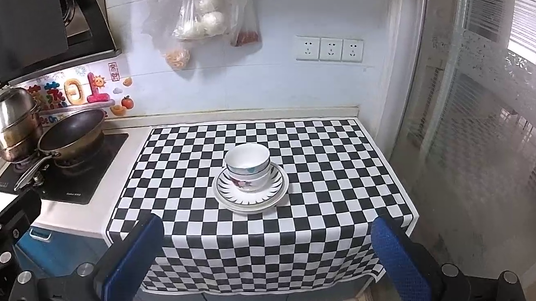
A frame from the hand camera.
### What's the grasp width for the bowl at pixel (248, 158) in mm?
113mm

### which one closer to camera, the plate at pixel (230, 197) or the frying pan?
The plate

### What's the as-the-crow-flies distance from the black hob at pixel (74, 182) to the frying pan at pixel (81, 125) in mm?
249mm

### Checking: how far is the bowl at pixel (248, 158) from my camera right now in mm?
634mm

